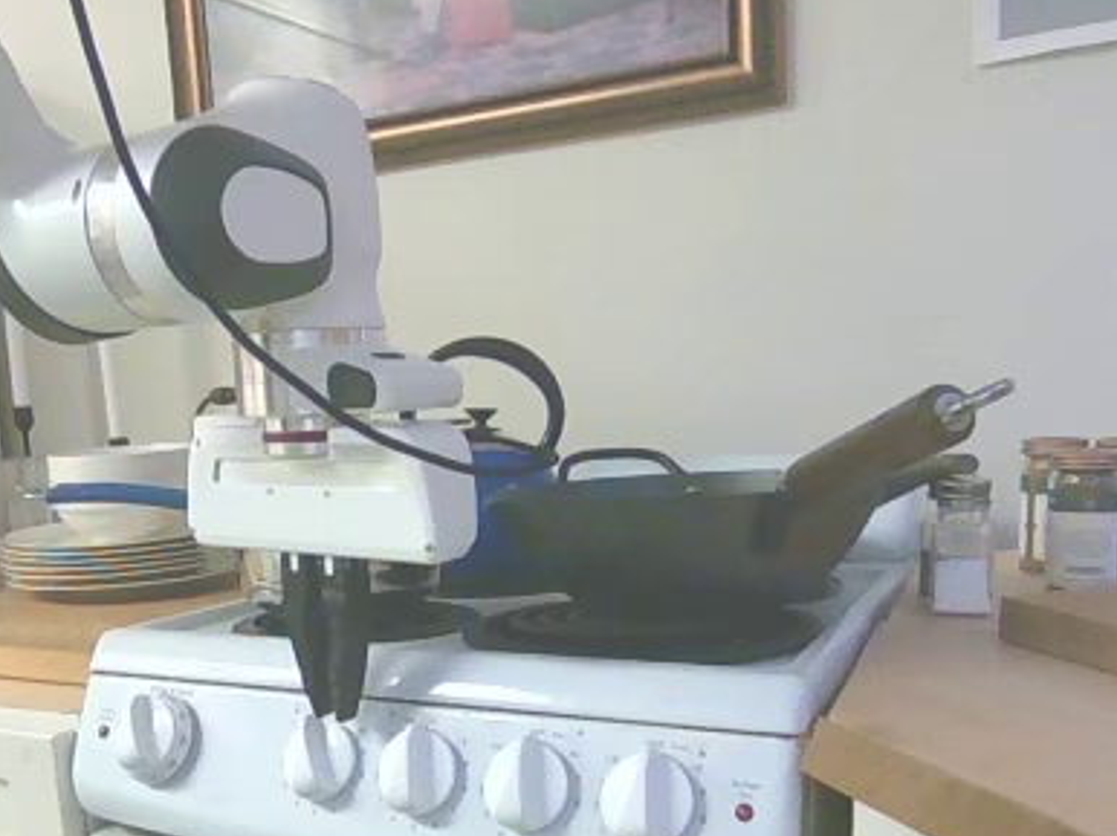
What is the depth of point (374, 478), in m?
0.613
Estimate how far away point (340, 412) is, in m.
0.599
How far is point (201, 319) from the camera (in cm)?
56.0
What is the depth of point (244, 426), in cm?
66.9
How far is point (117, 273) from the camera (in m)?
0.544
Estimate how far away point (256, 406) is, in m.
0.622
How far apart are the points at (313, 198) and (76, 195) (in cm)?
11.2
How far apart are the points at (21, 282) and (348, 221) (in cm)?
17.0
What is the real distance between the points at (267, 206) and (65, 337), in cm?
14.8
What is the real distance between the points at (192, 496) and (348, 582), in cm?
12.6
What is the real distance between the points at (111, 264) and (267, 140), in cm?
9.8
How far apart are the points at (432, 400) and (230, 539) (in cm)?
16.9
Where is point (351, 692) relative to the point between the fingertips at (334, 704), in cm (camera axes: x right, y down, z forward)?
1.1, -0.7, -0.5
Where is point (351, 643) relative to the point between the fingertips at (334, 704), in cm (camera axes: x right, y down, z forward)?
1.2, -3.7, -1.5
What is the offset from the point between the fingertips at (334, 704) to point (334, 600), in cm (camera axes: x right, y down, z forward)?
0.3, -6.3, -2.7
